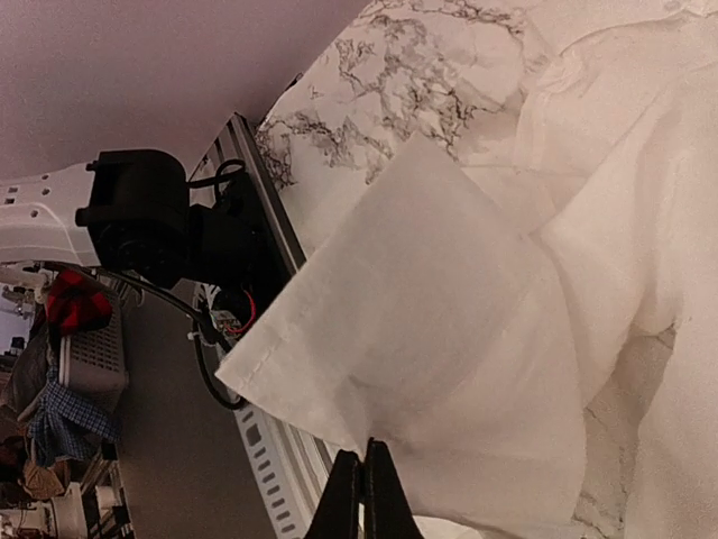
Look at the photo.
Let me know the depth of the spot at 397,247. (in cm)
11.1

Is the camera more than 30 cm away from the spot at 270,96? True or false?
True.

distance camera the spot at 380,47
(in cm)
30.2

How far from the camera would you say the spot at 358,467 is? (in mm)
80

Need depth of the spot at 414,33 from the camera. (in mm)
278

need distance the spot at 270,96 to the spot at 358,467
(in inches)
17.9

